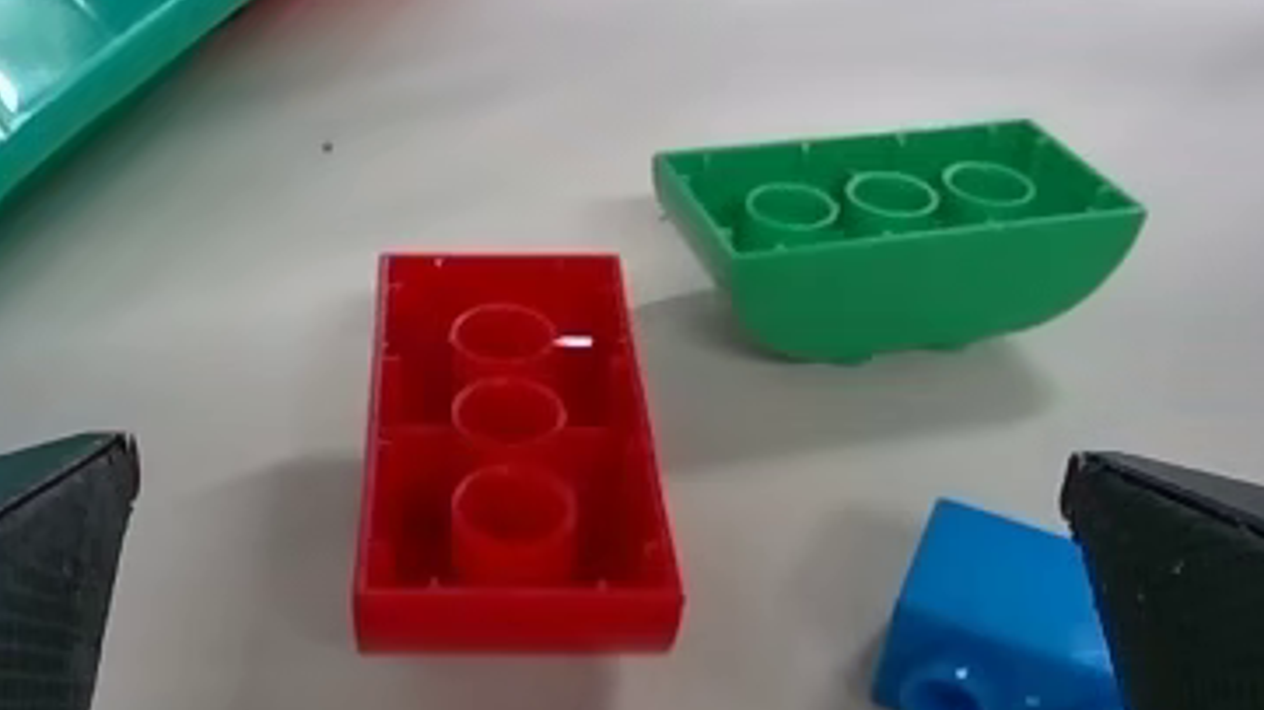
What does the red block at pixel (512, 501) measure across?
3.0 centimeters
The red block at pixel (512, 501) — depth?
14.6 centimeters
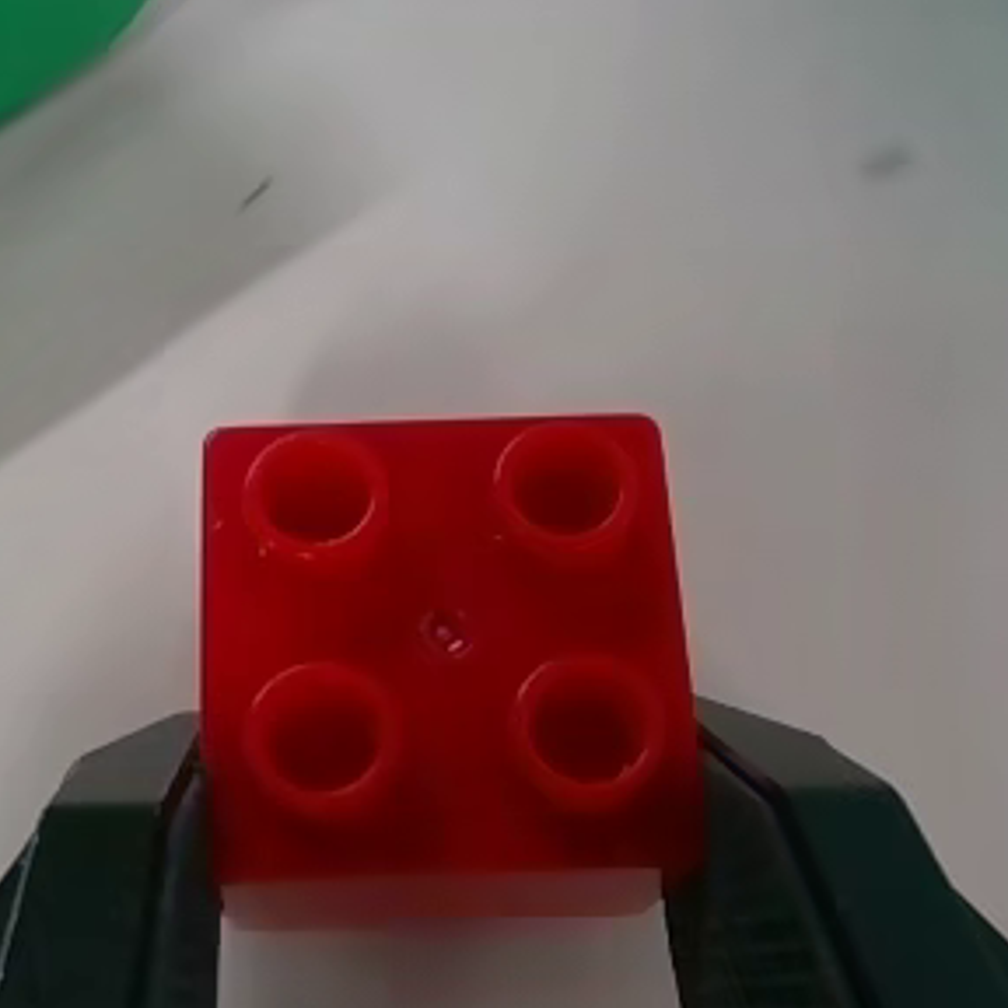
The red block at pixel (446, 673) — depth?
8.7 centimeters
